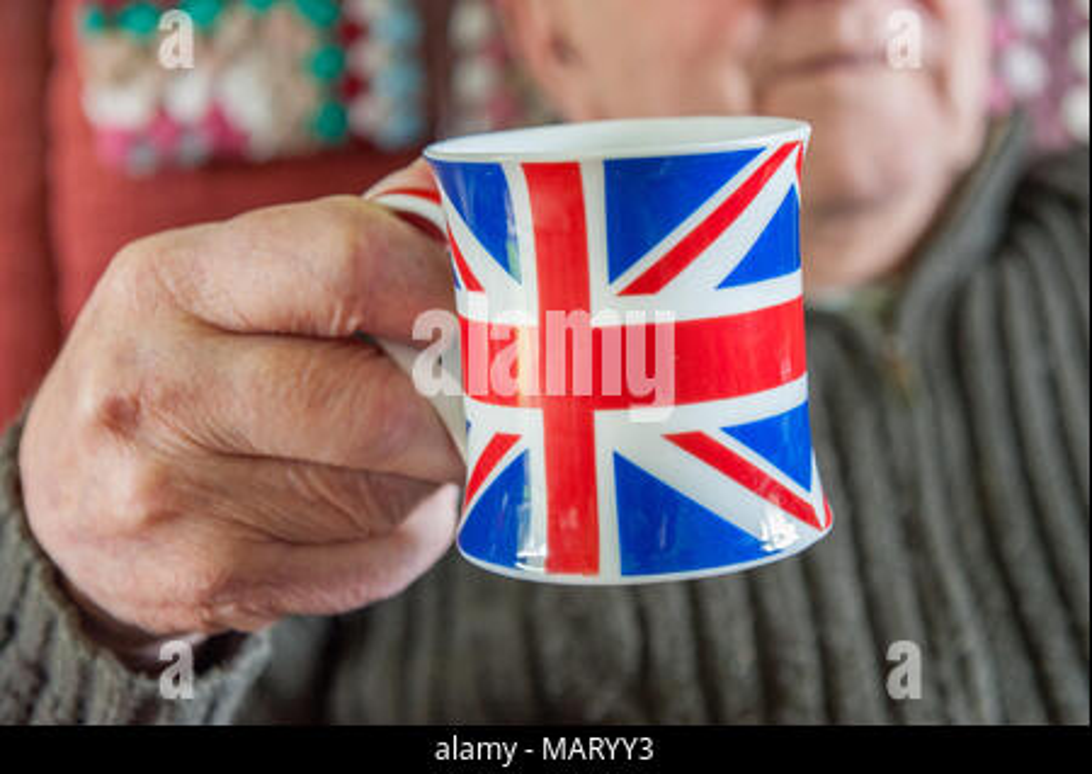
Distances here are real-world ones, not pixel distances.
- Measure the straight-line distance from point column 637, row 348 to point column 789, row 350. Answer in a sentence.
- I get 1.5 inches.
- What's the camera-distance offset of point column 129, row 360 beyond the union jack mug at column 627, row 345? Tell me briefly.
- Around 2.6 inches, I think.
- Quick one: point column 183, row 362 nearer the lens than point column 637, row 348? Return a boolean.
- false
- Is point column 789, row 350 nearer than 7.2 inches to the camera or not? Return a boolean.
- false
- Tell me the distance between point column 129, row 360 and the union jack mug at column 627, row 345. Answer in a sentence.
- I'd say 5.2 inches.
